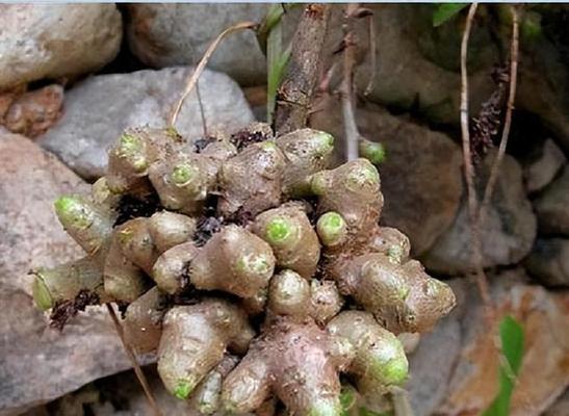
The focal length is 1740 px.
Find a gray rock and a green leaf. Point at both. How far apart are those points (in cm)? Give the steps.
Gray rock: at (137, 107), depth ≈ 88.5 cm
Green leaf: at (272, 23), depth ≈ 82.6 cm
Difference across the image ≈ 7.8 cm
Depth difference = 88.5 − 82.6 = 5.9 cm
Straight-line distance = √(difference across the image² + depth difference²) = √(7.8² + 5.9²) = 9.8 cm
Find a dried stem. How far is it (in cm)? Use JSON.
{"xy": [508, 113], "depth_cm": 81.9}
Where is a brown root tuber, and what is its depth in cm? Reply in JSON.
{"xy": [249, 269], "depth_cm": 64.1}
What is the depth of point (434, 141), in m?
0.99
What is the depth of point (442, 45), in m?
0.97
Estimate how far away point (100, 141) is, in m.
0.87
